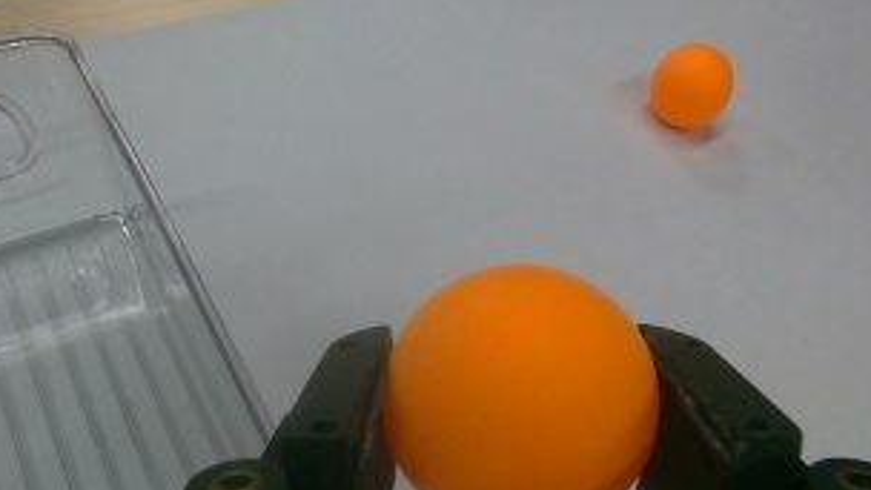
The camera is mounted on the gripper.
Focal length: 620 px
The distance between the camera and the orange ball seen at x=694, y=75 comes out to 298 mm.
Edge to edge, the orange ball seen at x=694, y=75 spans 38 mm.
